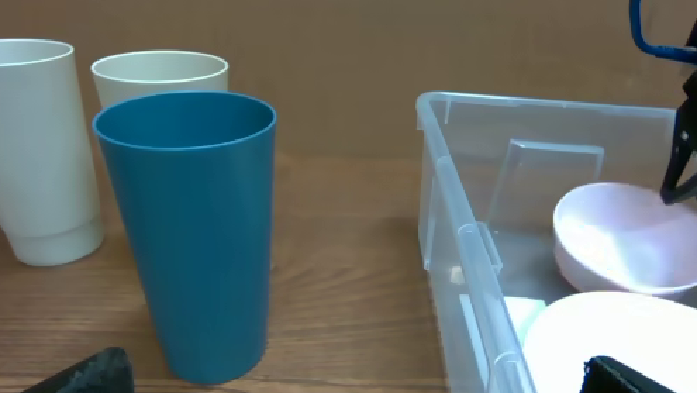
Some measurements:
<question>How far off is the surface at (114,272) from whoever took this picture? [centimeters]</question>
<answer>38.3</answer>
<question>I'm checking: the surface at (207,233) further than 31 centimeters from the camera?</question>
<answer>nope</answer>
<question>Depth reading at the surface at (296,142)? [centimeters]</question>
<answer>61.8</answer>
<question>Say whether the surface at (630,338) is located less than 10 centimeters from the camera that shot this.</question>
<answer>nope</answer>
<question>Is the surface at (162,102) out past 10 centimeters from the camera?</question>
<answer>yep</answer>
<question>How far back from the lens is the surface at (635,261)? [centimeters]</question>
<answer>36.3</answer>
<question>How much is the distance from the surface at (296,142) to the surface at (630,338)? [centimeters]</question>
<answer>44.6</answer>
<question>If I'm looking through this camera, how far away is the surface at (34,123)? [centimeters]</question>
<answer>32.4</answer>
